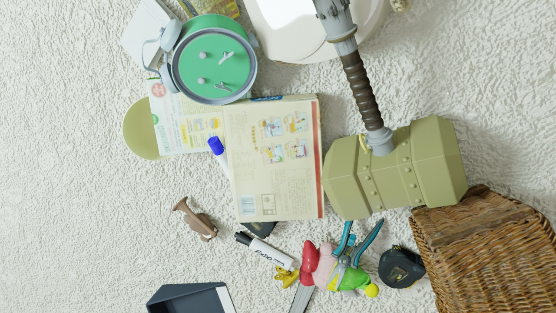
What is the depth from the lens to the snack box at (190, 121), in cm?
67.5
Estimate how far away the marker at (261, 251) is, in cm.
77.8
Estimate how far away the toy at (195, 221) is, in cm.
79.5
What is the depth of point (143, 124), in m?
0.68
